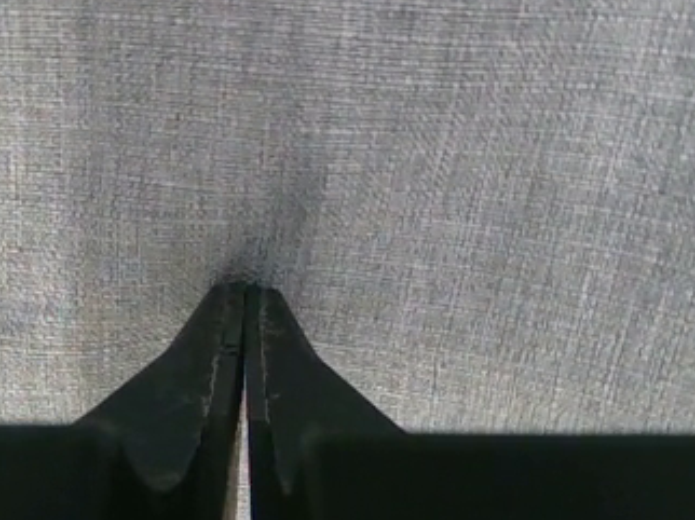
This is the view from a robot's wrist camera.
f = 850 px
How much distance separates the camera from pixel column 208, row 404? Answer: Approximately 9.2 centimetres
What's the z-distance of pixel column 499, row 3 from the camera? Answer: Approximately 13.1 centimetres
Tell me the distance between pixel column 499, row 3 and pixel column 61, row 193. Answer: Approximately 7.8 centimetres
distance pixel column 542, row 305 and pixel column 450, row 391 Answer: Approximately 2.4 centimetres
What is the depth value of pixel column 450, row 391? Answer: Approximately 16.3 centimetres
Please estimate how far pixel column 208, row 404 lies from pixel column 42, row 339. Answer: Approximately 6.9 centimetres
What's the distance from my viewpoint to pixel column 42, row 339? Answer: Approximately 14.8 centimetres
Can you tell how far pixel column 61, row 193 is from the camera? Answer: Approximately 14.0 centimetres
